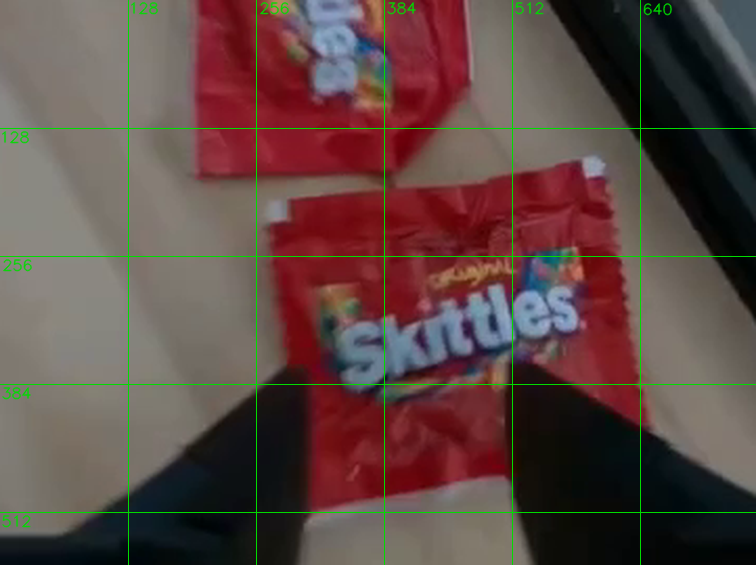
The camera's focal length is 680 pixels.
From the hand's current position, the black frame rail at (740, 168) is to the right.
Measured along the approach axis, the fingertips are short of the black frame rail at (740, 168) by 66 mm.
